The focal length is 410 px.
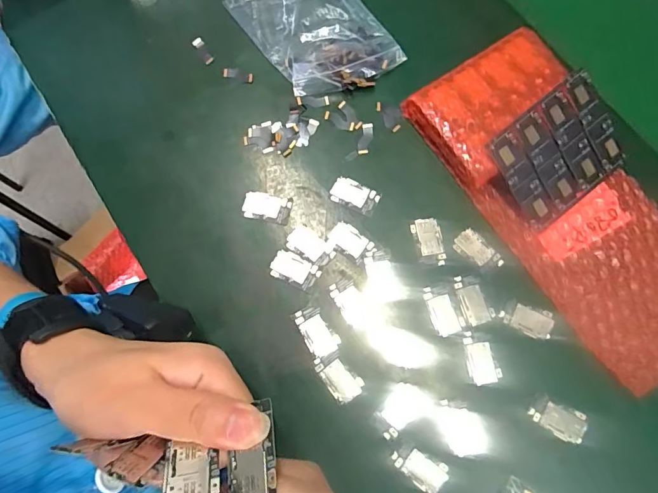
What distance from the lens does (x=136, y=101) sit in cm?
36.2

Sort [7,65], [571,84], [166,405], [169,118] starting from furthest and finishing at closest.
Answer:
[7,65] → [169,118] → [571,84] → [166,405]

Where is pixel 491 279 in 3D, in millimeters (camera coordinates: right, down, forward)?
(124, 25, 310)

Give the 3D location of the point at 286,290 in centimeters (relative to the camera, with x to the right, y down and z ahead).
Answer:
(-3.3, 3.4, 31.4)

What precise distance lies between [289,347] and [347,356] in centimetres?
4.3

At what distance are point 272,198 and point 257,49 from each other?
0.139 metres

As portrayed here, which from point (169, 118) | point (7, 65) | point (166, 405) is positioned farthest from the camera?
point (7, 65)

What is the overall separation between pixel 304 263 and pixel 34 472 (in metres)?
0.201

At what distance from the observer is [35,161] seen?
41.24 inches

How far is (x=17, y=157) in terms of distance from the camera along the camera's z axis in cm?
103.8

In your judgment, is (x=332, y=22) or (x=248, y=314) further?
(x=332, y=22)

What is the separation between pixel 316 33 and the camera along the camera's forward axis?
36.1 cm

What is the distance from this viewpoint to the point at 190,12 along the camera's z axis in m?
0.374

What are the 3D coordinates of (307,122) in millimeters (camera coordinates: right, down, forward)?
(-18, -104, 344)

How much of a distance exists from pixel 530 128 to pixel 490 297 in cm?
12.9

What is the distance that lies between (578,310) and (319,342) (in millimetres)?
192

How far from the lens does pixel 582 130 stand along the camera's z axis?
311 millimetres

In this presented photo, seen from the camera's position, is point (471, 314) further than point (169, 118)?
No

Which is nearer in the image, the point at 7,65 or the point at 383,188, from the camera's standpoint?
the point at 383,188

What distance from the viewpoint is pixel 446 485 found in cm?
28.0

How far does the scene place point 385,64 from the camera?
346 mm

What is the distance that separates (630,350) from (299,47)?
35.1 cm

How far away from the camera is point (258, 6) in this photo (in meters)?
0.369
